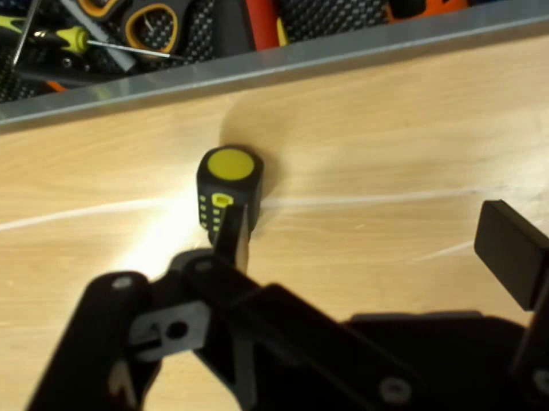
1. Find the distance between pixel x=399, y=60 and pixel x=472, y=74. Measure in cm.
Around 3.7 centimeters, point to point.
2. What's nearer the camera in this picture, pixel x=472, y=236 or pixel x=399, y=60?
pixel x=399, y=60
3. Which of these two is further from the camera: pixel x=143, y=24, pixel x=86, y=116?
I think pixel x=143, y=24.
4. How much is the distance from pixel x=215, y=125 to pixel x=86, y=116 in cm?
Just about 7.5 centimeters.
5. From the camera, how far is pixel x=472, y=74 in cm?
The depth is 20.4 centimeters.
